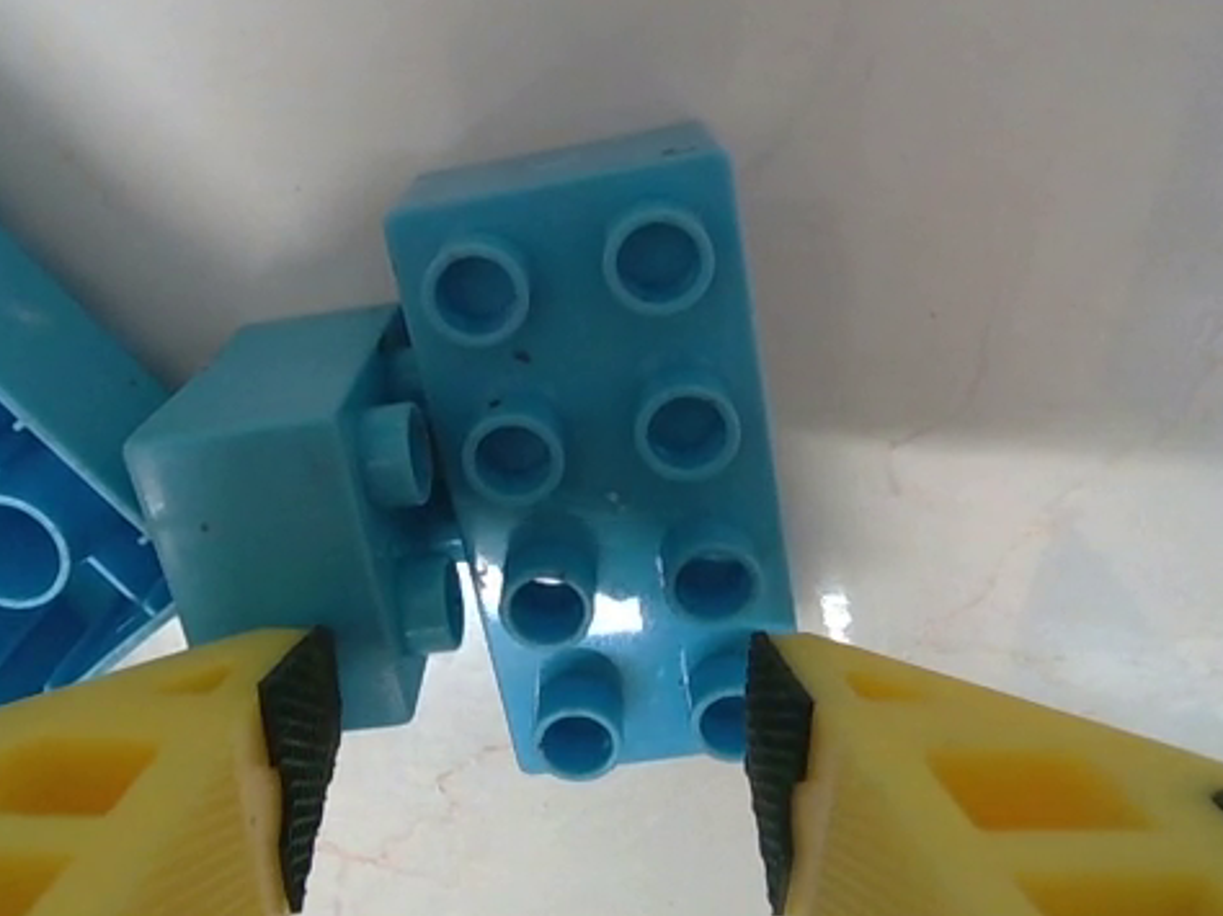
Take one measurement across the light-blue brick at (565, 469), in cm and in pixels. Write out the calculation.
True size ≈ 3.1 cm
Opposite edges: (450, 493), (769, 429)
Size in pixels = sqrt((769 - 450)^2 + (493 - 429)^2) = 325 px
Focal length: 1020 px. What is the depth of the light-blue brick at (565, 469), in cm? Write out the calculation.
Distance = focal length * true size / size in pixels = 1020 * 3.1 / 325 = 9.7 cm
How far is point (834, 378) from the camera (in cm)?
11.3
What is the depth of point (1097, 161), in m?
0.104
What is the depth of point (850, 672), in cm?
8.1
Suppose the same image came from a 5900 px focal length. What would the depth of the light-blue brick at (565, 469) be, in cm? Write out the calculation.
Distance = focal length * true size / size in pixels = 5900 * 3.1 / 325 = 56.3 cm
